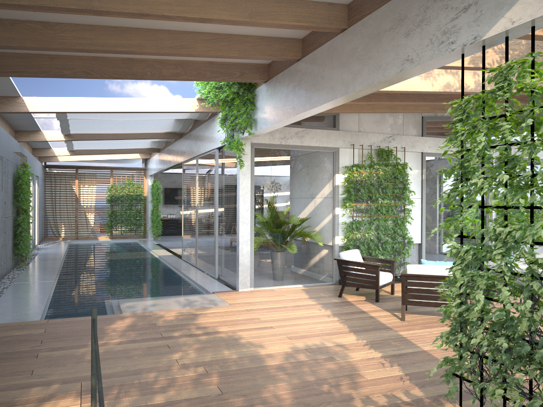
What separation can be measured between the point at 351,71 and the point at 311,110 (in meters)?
1.00

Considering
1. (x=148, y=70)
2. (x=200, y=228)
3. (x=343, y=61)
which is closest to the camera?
(x=343, y=61)

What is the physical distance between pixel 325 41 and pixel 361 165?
4.01 metres

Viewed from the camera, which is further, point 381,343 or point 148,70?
point 148,70

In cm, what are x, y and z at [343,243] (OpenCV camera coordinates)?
(140, 77, 907)

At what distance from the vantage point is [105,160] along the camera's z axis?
797 inches

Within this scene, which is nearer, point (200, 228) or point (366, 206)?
point (366, 206)

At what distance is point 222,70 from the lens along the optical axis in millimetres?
6843

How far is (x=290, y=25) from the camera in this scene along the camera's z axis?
4.75m

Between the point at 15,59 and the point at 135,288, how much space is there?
4717 mm

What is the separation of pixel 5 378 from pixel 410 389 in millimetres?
3538

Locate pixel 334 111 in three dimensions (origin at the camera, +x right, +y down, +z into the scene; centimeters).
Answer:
(114, -166, 848)

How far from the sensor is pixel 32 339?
533 cm

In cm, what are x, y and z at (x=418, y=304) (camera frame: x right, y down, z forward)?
(197, 136, 628)

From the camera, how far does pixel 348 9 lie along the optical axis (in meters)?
4.96

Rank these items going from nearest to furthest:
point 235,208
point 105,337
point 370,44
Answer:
point 370,44 < point 105,337 < point 235,208

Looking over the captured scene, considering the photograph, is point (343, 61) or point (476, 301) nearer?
point (476, 301)

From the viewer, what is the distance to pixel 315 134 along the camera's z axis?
8898mm

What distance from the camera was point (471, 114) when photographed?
11.4 feet

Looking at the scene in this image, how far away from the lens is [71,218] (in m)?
20.3

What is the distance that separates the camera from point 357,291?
27.4 feet

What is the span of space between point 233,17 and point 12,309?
17.5 ft

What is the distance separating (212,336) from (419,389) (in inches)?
97.6
